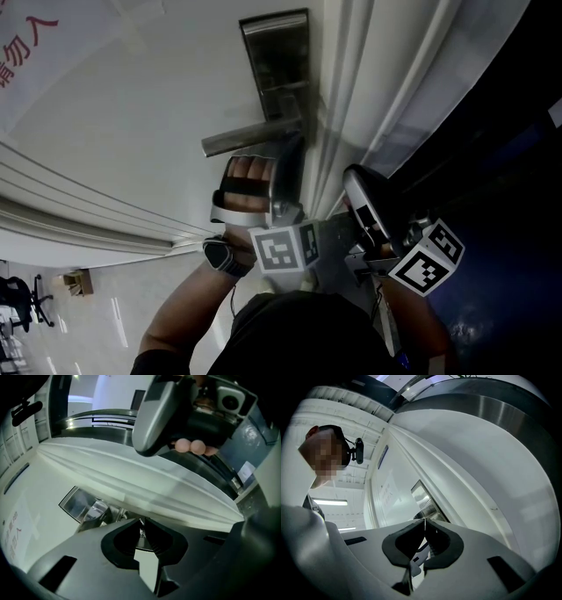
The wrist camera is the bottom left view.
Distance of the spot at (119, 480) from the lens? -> Approx. 15.0 centimetres.
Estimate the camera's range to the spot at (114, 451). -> Approx. 27.1 centimetres.
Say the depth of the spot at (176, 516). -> Approx. 14.8 centimetres.
